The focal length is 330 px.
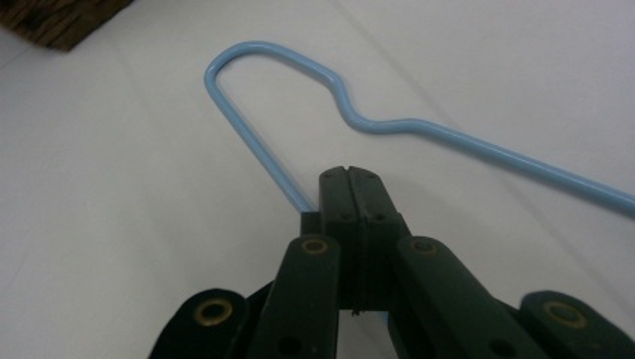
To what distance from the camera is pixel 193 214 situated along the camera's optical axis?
0.410 feet

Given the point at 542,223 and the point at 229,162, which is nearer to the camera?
the point at 542,223

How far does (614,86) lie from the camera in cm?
10.5

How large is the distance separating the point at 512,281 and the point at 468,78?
2.74 inches

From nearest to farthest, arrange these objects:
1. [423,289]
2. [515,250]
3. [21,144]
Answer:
[423,289]
[515,250]
[21,144]

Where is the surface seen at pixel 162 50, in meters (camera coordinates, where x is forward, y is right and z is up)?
(0.148, -0.070, 0.059)

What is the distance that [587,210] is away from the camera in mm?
98

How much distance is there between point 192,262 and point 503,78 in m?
0.130

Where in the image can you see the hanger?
(301,60)

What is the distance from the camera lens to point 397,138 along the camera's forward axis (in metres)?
0.116

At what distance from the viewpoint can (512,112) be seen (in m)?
0.110

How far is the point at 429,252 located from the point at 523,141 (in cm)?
6.8

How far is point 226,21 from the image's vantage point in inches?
5.67

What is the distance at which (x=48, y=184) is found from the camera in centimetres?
14.3

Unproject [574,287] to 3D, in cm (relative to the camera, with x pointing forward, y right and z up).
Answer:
(9.4, 7.5, -3.2)

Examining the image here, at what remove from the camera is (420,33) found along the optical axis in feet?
0.406

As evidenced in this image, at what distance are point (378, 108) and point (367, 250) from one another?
0.065 meters

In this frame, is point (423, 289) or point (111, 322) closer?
point (423, 289)
